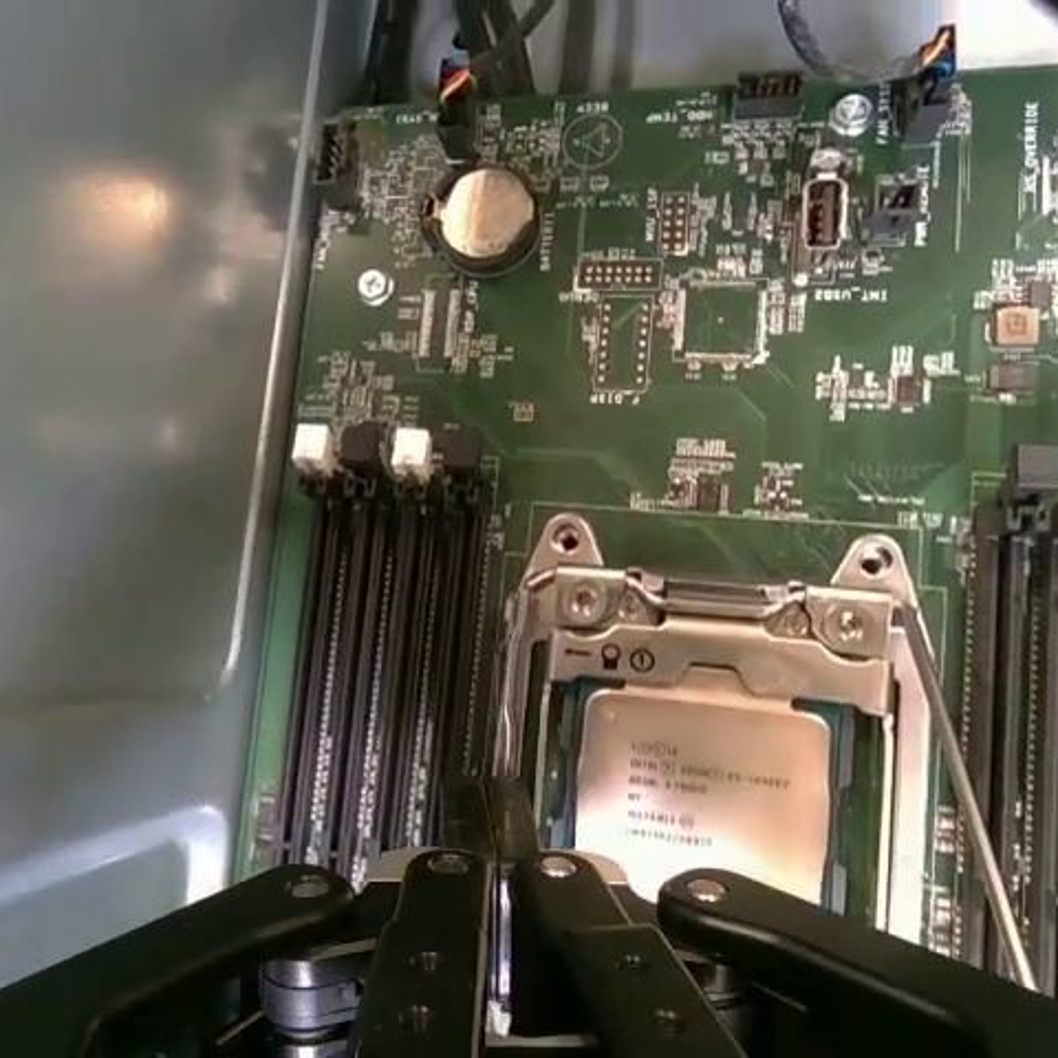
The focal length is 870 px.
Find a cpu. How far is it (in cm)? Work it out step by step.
Pixel: (693, 761)
Endpoints: (575, 791), (828, 799)
Apparent size = √((828 − 575)² + (799 − 791)²) = 253 px
Physical size ≈ 4.3 cm
Depth = focal length × physical size / apparent size = 870 × 4.3 / 253 = 14.8 cm
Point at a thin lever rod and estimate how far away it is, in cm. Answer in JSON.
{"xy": [970, 816], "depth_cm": 14.6}
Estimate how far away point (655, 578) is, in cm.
16.2
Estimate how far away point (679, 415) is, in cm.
16.9
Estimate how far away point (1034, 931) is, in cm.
14.1
